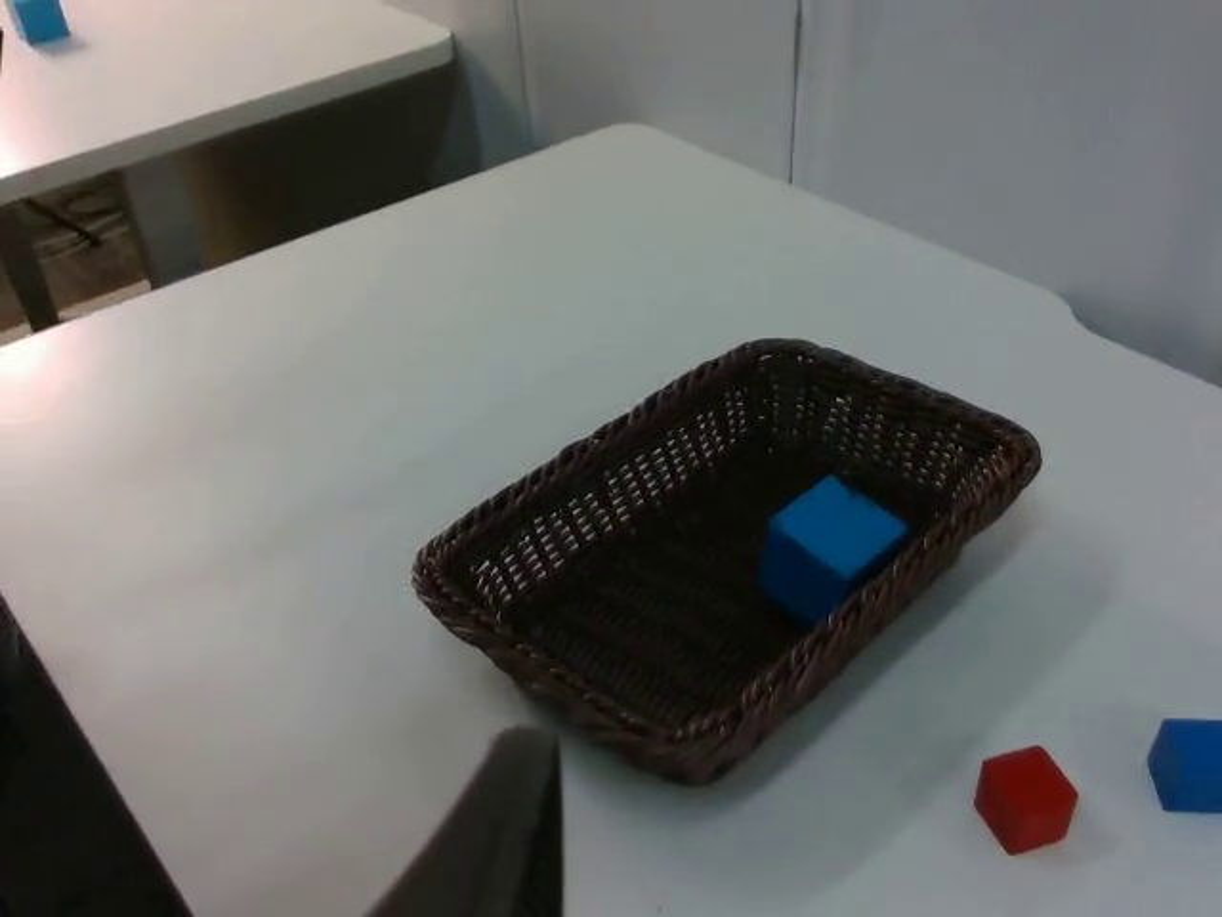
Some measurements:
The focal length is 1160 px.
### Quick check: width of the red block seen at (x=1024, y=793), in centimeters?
3.9

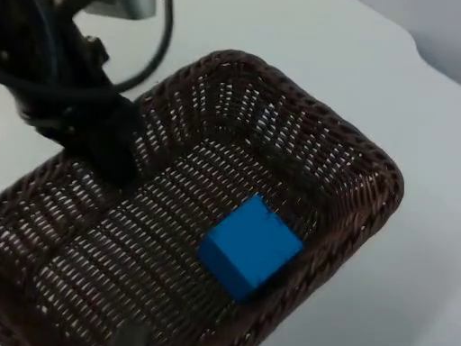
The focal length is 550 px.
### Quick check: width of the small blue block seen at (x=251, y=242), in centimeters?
6.9

